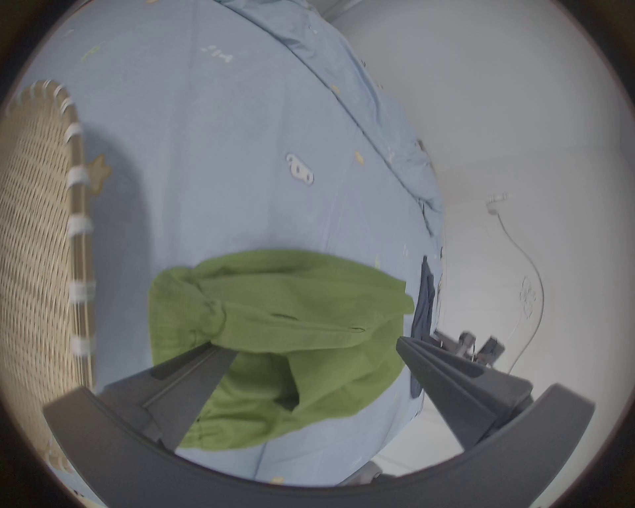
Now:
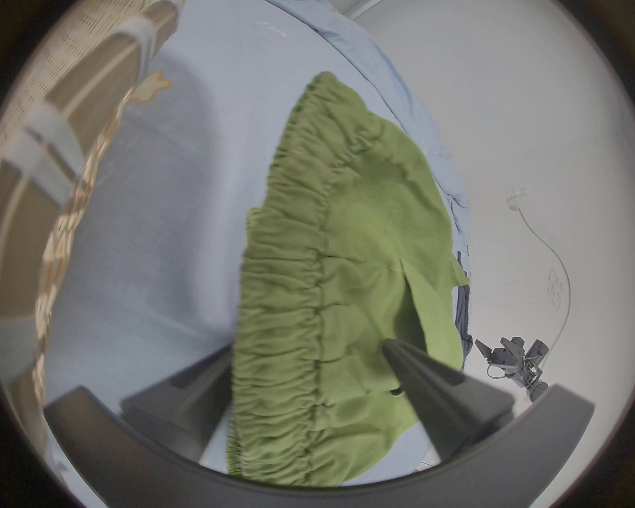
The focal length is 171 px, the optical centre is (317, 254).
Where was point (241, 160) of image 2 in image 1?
[161, 231]
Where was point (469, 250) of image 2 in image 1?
[443, 252]
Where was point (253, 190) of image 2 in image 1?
[170, 253]
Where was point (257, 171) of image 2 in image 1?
[172, 237]
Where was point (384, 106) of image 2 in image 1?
[344, 116]
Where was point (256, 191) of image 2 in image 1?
[172, 253]
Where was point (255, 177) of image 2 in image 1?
[171, 242]
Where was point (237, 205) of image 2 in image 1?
[161, 265]
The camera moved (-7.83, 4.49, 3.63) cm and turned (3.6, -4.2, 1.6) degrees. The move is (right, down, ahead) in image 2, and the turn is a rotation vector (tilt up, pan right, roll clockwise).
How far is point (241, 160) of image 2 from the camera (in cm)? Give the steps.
Match in image 1: (161, 231)
Lens distortion: too large to triangulate
Estimated depth ≈ 8.4 cm
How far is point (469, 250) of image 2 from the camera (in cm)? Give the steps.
Match in image 1: (443, 252)
Lens distortion: too large to triangulate
Estimated depth ≈ 91.7 cm
